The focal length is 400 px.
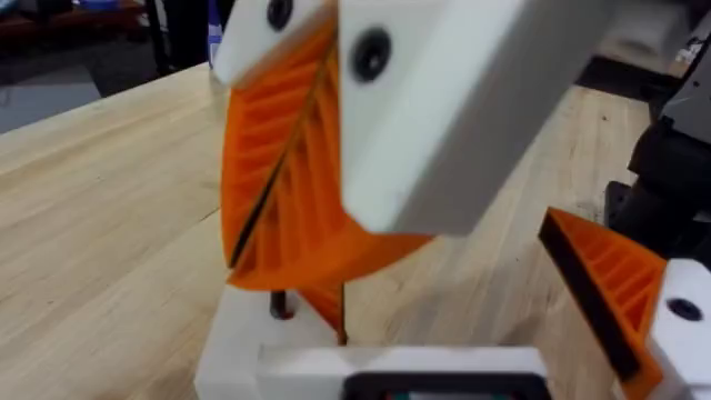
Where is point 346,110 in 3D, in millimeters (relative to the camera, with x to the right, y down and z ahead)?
(-1, -21, 89)

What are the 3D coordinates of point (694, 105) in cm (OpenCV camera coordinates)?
(28.6, -8.3, 33.8)

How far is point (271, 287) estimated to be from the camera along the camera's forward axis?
12.0 cm

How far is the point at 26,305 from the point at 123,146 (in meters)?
0.251

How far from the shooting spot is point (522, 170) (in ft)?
1.852

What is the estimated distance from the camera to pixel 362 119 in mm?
85

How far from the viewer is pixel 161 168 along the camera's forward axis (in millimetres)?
487

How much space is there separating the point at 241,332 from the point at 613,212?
0.487 metres

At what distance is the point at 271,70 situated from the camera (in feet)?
0.414

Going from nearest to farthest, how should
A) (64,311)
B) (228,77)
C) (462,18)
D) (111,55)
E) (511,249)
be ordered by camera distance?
(462,18) → (228,77) → (64,311) → (511,249) → (111,55)

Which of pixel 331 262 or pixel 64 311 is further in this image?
pixel 64 311

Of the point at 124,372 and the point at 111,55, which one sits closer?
the point at 124,372

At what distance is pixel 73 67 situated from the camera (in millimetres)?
1586

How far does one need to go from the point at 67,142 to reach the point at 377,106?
56.8 centimetres

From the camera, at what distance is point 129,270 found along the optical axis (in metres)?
0.362

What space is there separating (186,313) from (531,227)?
1.220ft

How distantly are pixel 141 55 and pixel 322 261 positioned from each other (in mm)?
2699

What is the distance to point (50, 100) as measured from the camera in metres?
1.330

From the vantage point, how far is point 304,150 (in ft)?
0.375

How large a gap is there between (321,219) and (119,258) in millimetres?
338

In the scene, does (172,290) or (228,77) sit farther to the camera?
(172,290)

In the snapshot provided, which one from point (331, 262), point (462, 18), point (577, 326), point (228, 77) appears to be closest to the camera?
point (462, 18)

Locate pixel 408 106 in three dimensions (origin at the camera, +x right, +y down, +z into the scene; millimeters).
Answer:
(11, -19, 77)
